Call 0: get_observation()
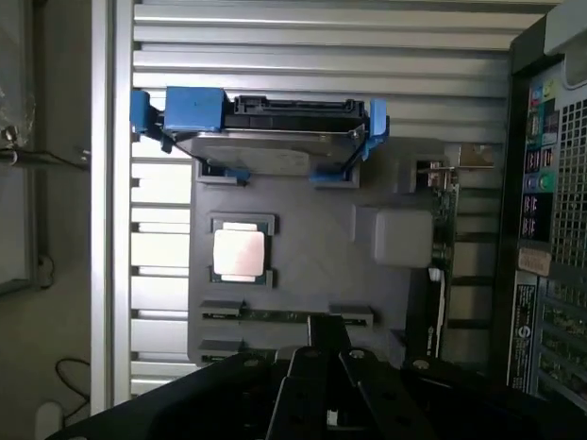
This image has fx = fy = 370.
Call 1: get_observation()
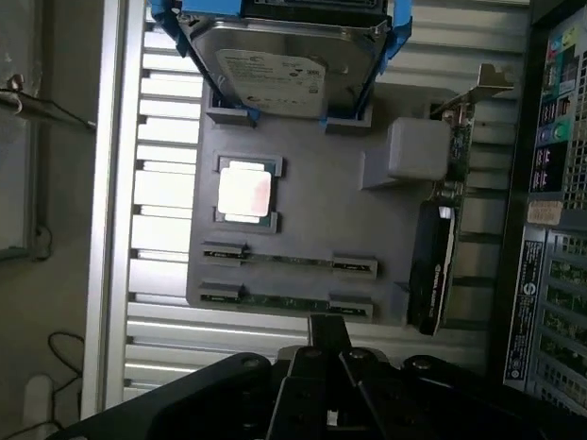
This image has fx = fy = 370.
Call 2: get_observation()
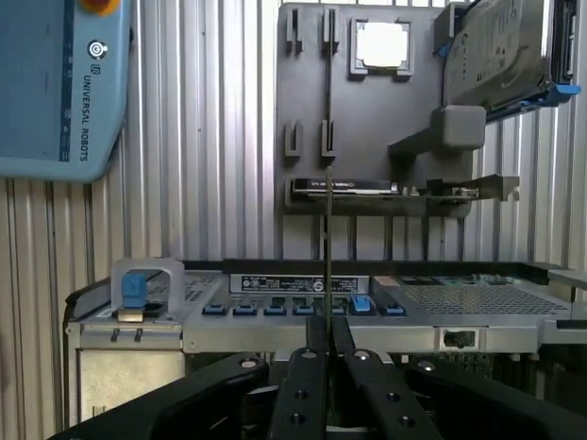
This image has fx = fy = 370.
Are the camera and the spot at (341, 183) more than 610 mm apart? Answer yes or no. no
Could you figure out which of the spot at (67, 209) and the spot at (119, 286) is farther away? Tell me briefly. It's the spot at (67, 209).
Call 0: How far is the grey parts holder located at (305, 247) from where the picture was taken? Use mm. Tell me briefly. I'd estimate 322 mm.
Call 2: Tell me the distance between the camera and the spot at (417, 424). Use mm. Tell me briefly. About 73 mm.
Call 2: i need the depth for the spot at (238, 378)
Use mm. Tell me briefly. I'd estimate 96 mm.
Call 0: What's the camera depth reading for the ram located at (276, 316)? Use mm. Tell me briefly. Close to 325 mm.
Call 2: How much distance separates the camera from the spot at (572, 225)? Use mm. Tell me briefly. It's about 407 mm away.
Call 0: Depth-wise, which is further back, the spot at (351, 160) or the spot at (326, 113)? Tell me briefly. The spot at (351, 160) is farther.
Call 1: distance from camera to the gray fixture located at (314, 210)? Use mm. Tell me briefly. The gray fixture located at (314, 210) sits about 318 mm away.
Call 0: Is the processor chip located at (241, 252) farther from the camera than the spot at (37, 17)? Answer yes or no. no
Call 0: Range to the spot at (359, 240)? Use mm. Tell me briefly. That's 304 mm.
